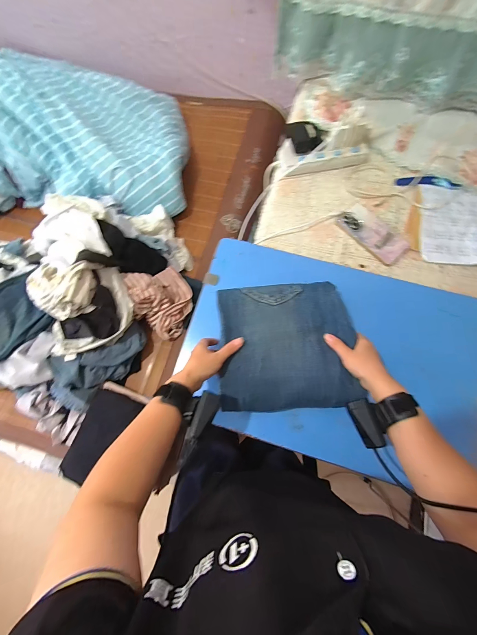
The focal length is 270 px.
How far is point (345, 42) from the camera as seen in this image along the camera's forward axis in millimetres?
607

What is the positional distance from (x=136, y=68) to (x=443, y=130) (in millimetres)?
1194

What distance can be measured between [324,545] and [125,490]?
0.208m

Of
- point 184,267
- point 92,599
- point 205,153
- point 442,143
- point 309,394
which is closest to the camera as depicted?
point 92,599

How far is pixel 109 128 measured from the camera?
3.086 feet

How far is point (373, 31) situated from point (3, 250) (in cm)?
128.4

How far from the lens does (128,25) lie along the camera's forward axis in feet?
3.367

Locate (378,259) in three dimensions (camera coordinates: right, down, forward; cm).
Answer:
(32.0, -13.3, 61.2)

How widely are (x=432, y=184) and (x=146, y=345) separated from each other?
94.4 cm

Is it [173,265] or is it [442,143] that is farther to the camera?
[173,265]

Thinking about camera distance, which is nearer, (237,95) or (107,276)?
(107,276)

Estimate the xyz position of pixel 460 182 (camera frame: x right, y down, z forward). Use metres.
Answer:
(0.531, -0.323, 0.642)

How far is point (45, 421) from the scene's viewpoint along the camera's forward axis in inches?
32.83

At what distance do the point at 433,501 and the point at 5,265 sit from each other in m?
1.333

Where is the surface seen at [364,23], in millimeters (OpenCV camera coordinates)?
(264, -617, 563)

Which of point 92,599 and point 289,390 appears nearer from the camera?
point 92,599

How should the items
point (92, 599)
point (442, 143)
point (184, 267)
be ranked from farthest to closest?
point (184, 267)
point (442, 143)
point (92, 599)

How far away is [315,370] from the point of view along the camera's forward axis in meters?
0.476

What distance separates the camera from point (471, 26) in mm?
505

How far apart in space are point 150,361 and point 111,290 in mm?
290

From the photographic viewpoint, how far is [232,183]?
108.0 cm

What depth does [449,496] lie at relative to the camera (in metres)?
0.316

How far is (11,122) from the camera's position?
873 mm
